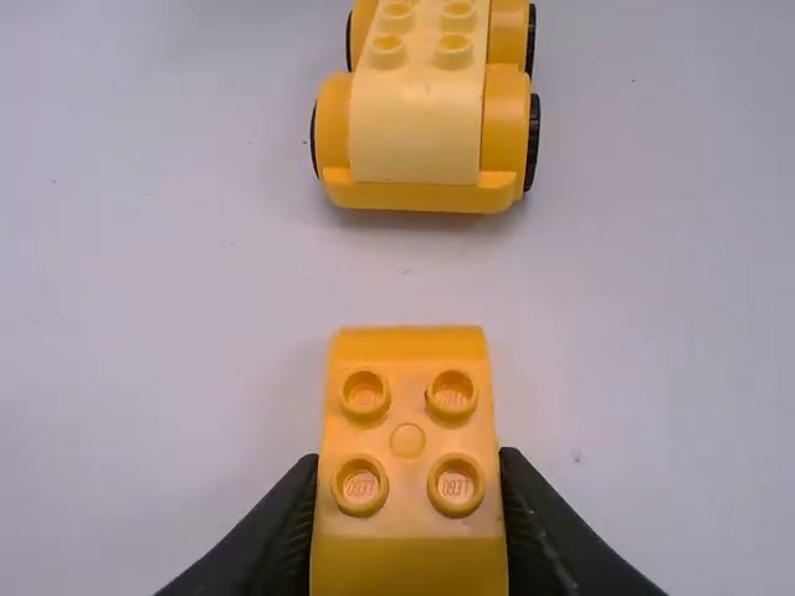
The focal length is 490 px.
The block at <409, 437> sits 0.012m from the gripper's fingertips.
